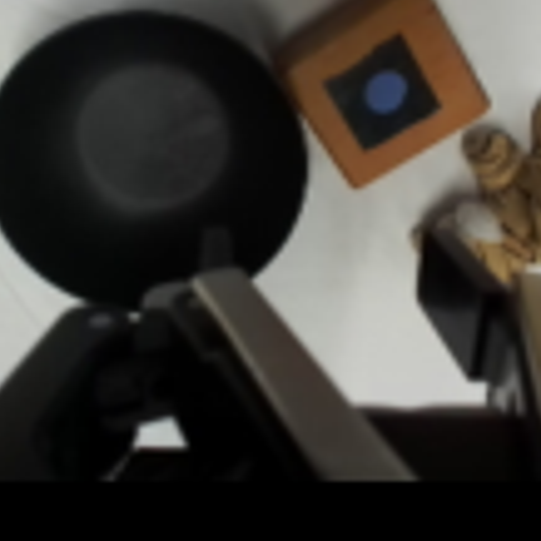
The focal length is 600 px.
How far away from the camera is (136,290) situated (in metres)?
0.365

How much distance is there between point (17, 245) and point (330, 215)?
19.7cm

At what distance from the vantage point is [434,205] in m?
0.404

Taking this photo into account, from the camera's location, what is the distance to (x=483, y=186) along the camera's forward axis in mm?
387

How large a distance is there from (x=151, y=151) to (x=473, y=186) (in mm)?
209

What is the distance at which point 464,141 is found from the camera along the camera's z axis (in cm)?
37.6

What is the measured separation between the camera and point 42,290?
0.410m

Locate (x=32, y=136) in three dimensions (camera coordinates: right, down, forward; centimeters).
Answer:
(-13.7, -7.6, 32.7)

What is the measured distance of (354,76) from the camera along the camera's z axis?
0.320 meters

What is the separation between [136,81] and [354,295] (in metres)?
0.210

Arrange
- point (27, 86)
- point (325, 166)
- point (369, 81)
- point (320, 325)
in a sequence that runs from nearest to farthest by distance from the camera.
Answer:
point (27, 86) → point (369, 81) → point (325, 166) → point (320, 325)

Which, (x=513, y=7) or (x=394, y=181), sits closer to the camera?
(x=513, y=7)

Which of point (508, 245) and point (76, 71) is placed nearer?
point (76, 71)

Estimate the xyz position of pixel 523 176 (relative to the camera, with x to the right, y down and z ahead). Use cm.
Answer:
(15.4, -5.9, 37.9)

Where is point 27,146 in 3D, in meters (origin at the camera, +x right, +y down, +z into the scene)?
(-0.139, -0.070, 0.326)

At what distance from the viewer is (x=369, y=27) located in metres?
0.308

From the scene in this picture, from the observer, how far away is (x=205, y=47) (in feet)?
1.046

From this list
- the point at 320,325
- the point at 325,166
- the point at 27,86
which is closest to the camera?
the point at 27,86

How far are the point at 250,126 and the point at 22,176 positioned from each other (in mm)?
137

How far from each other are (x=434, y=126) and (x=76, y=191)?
8.53 inches

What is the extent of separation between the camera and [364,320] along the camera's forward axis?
0.446 metres

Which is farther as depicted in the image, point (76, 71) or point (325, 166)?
point (325, 166)

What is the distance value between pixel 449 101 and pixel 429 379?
22.5 cm
